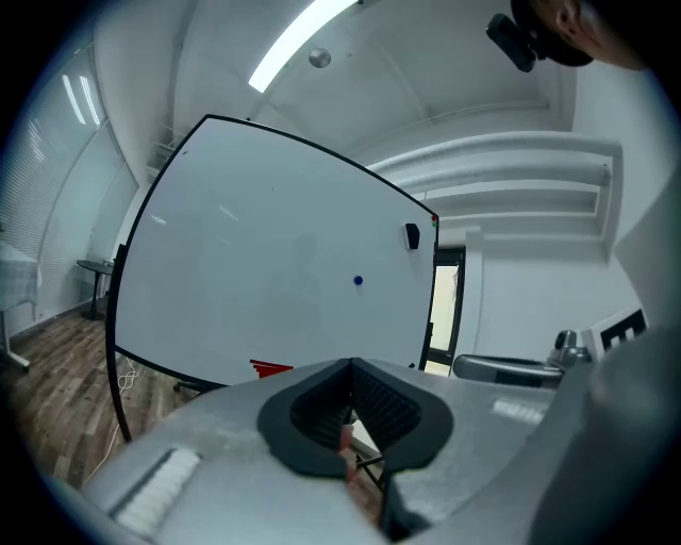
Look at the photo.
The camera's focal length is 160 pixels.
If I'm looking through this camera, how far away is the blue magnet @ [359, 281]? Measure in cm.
Approximately 55.6 cm.
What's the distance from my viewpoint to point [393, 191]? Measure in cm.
The depth is 66.5 cm.
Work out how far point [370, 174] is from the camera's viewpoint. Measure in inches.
Approximately 24.5 in.
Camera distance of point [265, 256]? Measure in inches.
Point [265, 256] sits about 17.3 in away.
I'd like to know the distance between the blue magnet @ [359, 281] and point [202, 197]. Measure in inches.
Looks like 22.8 in.
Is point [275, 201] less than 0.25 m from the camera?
no
